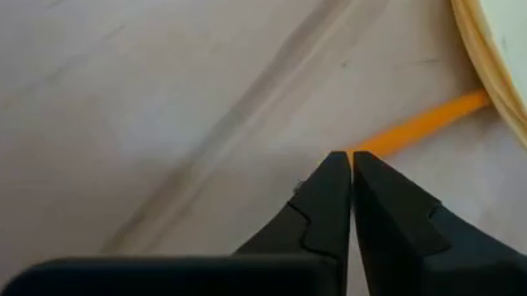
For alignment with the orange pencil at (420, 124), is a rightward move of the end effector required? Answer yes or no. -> yes
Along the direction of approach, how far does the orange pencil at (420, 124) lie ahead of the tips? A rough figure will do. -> around 3 centimetres
